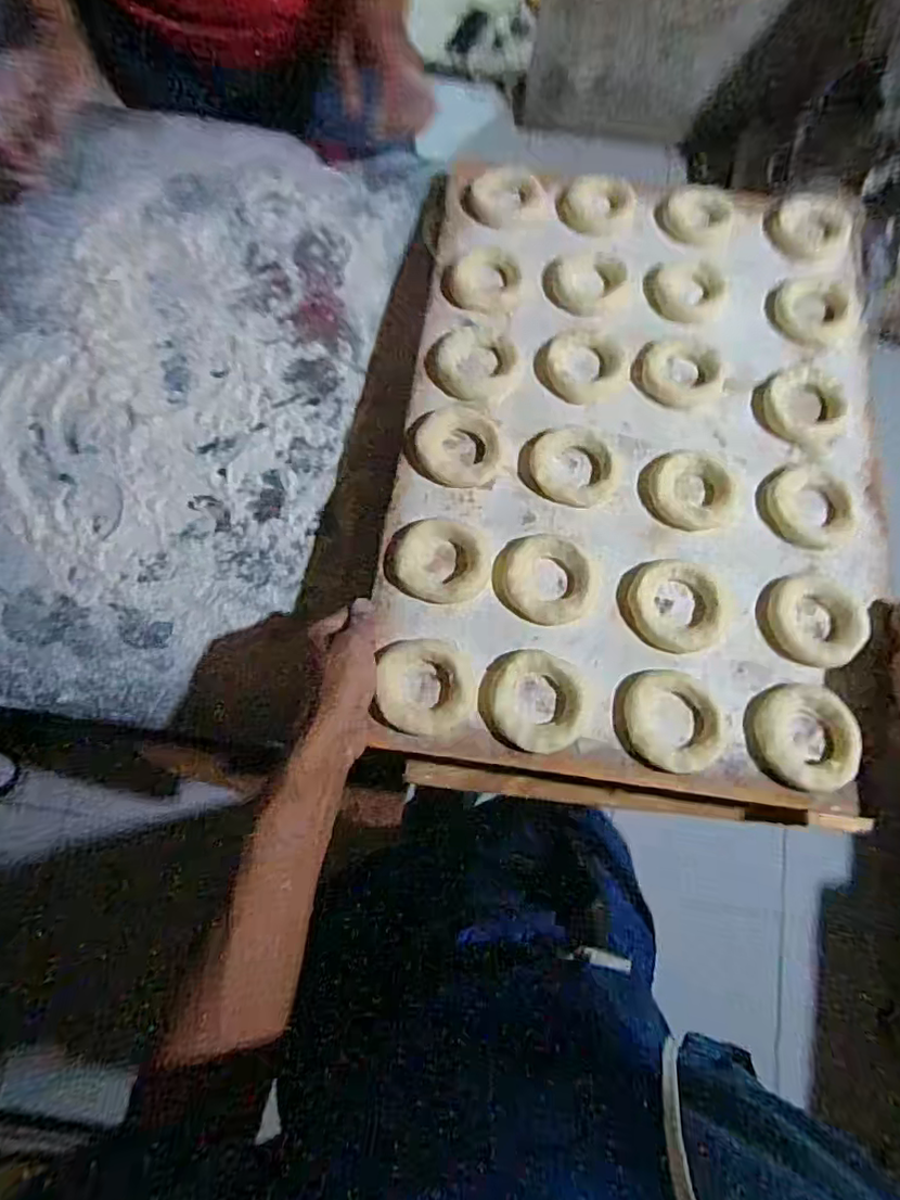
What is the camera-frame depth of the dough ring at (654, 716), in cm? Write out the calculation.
Opposite edges: (614, 722), (724, 722)
Real span across the view ≈ 8.0 cm
Span in the image = 724 - 614 = 110 px
Focal length ≈ 630 px
Depth = focal length × real span / span in the image = 630 × 8.0 / 110 = 45.8 cm
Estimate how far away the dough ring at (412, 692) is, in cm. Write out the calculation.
Opposite edges: (376, 689), (473, 689)
Real span across the view ≈ 7.3 cm
Span in the image = 473 - 376 = 97 px
Depth = focal length × real span / span in the image = 630 × 7.3 / 97 = 47.4 cm
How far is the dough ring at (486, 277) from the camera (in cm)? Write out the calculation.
Opposite edges: (440, 281), (522, 281)
Real span across the view ≈ 7.6 cm
Span in the image = 522 - 440 = 82 px
Depth = focal length × real span / span in the image = 630 × 7.6 / 82 = 58.4 cm
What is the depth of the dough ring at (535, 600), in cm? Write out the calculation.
Opposite edges: (492, 580), (593, 580)
Real span across the view ≈ 7.8 cm
Span in the image = 593 - 492 = 101 px
Depth = focal length × real span / span in the image = 630 × 7.8 / 101 = 48.7 cm
